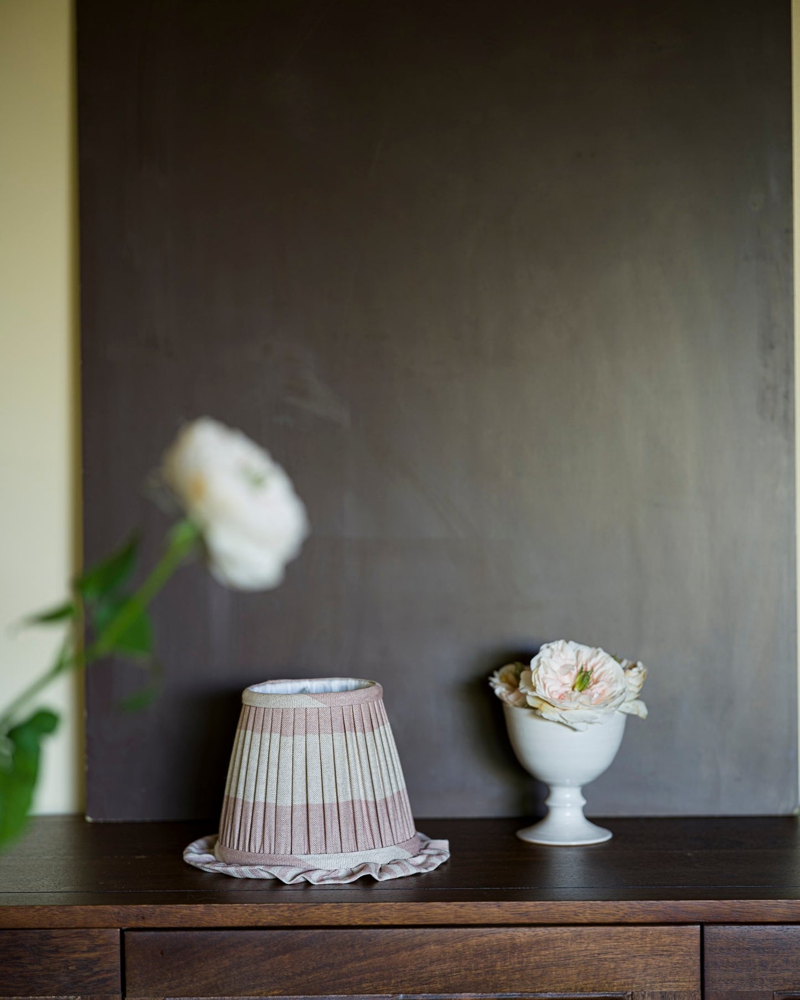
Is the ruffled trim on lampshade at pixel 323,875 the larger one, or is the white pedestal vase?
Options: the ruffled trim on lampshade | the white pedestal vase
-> the ruffled trim on lampshade
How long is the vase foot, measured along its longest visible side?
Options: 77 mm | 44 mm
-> 77 mm
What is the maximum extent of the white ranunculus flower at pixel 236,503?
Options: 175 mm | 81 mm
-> 81 mm
